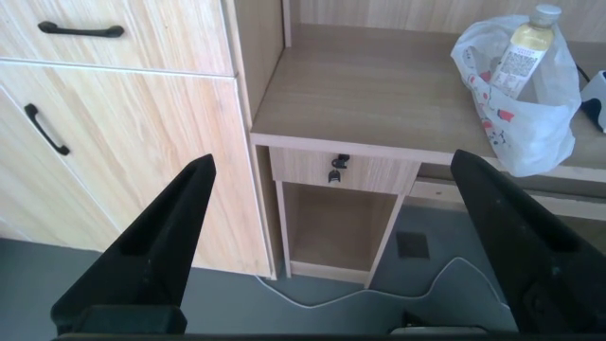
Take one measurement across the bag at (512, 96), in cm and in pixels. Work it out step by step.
Real span ≈ 17.0 cm
Endpoints: (478, 112), (576, 68)
Span in the image = √((576 - 478)² + (112 - 68)²) = 107 px
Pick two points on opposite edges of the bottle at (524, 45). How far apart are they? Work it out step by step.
Real span ≈ 5.8 cm
Endpoints: (512, 38), (542, 57)
Span in the image = √((542 - 512)² + (57 - 38)²) = 36 px
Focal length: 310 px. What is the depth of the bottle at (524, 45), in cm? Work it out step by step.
Depth = focal length × real span / span in the image = 310 × 5.8 / 36 = 49.9 cm
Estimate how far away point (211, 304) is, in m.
0.934
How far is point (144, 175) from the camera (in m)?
0.638
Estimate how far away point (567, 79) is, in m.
0.508
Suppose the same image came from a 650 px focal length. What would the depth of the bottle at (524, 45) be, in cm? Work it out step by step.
Depth = focal length × real span / span in the image = 650 × 5.8 / 36 = 104.7 cm
